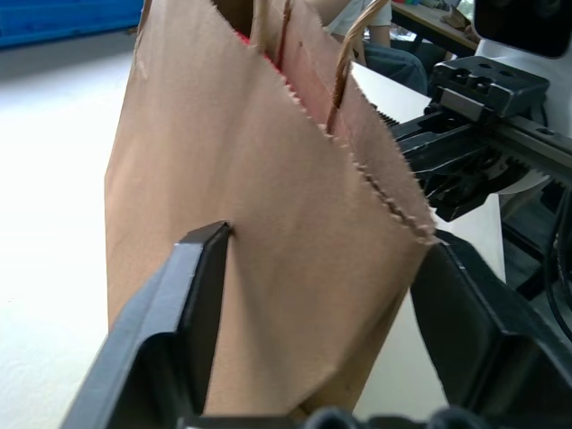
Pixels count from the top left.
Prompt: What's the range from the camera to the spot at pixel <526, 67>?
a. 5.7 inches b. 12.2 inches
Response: a

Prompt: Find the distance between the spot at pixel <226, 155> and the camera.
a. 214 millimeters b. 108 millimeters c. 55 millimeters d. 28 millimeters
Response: b

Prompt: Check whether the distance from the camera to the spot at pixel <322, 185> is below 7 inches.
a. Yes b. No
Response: a

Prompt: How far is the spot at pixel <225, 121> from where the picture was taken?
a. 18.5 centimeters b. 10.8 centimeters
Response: b

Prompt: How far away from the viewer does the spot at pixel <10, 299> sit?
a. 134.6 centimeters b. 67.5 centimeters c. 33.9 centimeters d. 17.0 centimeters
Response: d

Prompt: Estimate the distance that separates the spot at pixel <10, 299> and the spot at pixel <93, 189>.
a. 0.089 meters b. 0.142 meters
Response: a

